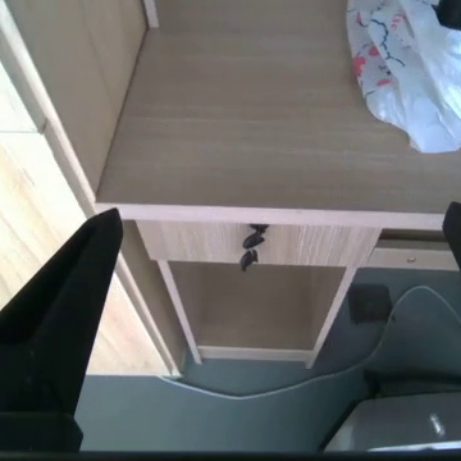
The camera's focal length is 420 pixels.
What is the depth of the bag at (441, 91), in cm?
44.4
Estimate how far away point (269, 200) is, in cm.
43.7
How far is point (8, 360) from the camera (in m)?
0.08
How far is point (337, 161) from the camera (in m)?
0.47
